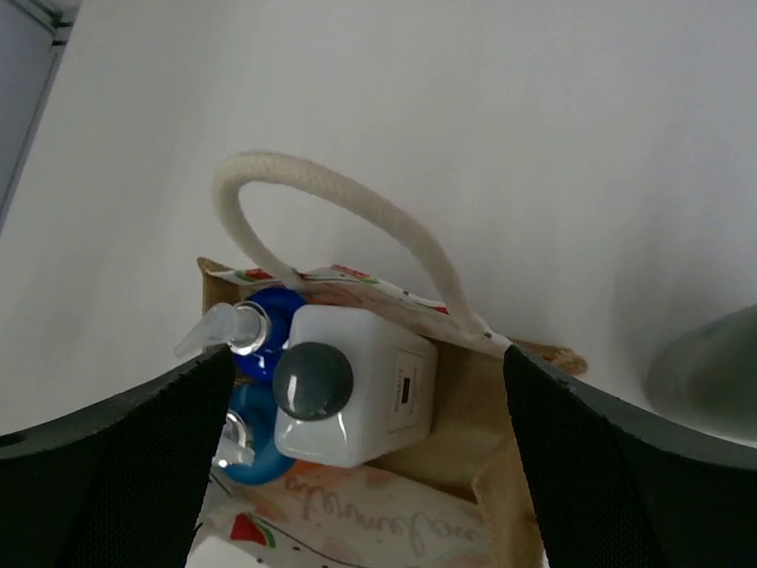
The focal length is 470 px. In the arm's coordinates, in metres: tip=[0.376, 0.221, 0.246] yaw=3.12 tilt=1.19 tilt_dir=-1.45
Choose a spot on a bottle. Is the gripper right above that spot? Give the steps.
Bottle: at (353, 378)
Spot straight below the gripper: (466, 395)
Error right in the image ≈ -0.029 m
Error up in the image ≈ -0.002 m
Image right, in the arm's axes = (cos(yaw), sin(yaw)) = (cos(3.12), sin(3.12)) = (-1.000, 0.022)
Image up, in the arm's axes = (-sin(yaw), cos(yaw)) = (-0.022, -1.000)
Move = error right × image right + error up × image up = -0.029 × (-1.000, 0.022) + (-0.002) × (-0.022, -1.000) = (0.029, 0.001) m
Goal = tip + move = (0.376, 0.221) + (0.029, 0.001) = (0.405, 0.222) m
Length of the move = √(0.029² + 0.001²) = 0.029 m
Lined up (within 0.02 m)? 0.029 ≥ 0.02, so no
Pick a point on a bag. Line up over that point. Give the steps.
Bag: at (468, 460)
Spot straight below the gripper: (466, 395)
Error right in the image ≈ -0.001 m
Error up in the image ≈ -0.047 m
Image right, in the arm's axes = (cos(yaw), sin(yaw)) = (cos(3.12), sin(3.12)) = (-1.000, 0.022)
Image up, in the arm's axes = (-sin(yaw), cos(yaw)) = (-0.022, -1.000)
Move = error right × image right + error up × image up = -0.001 × (-1.000, 0.022) + (-0.047) × (-0.022, -1.000) = (0.002, 0.047) m
Goal = tip + move = (0.376, 0.221) + (0.002, 0.047) = (0.378, 0.268) m
Length of the move = √(0.002² + 0.047²) = 0.047 m
Lined up before moving (within 0.02 m)? 0.047 ≥ 0.02, so no
